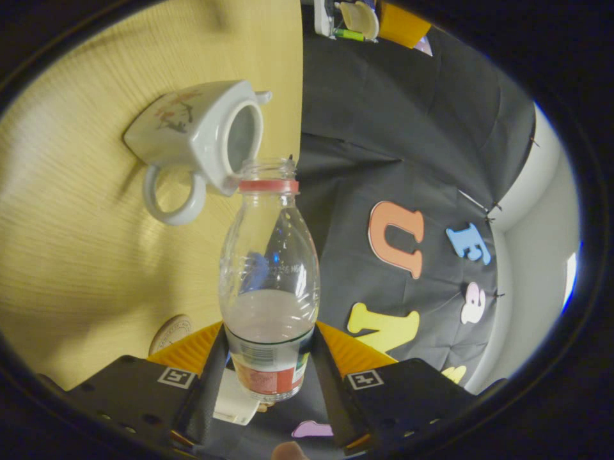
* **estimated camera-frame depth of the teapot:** 0.06 metres
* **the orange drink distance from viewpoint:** orange drink not found
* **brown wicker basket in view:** NO
